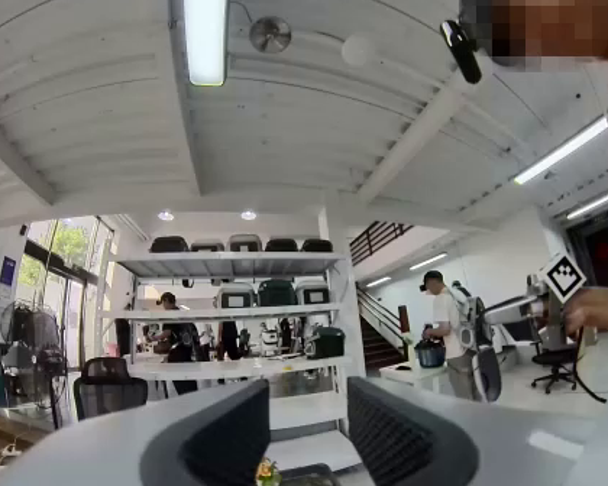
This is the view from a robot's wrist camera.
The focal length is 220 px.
- Say which is more distant from the camera: the point at 217,181 or the point at 272,305.
- the point at 217,181
- Determine whether the point at 406,214 is positioned at a distance of less than 7 metres from the camera.
- yes
- Checking: how far is the point at 283,271 from my camera right now, in m?
- 2.13 metres
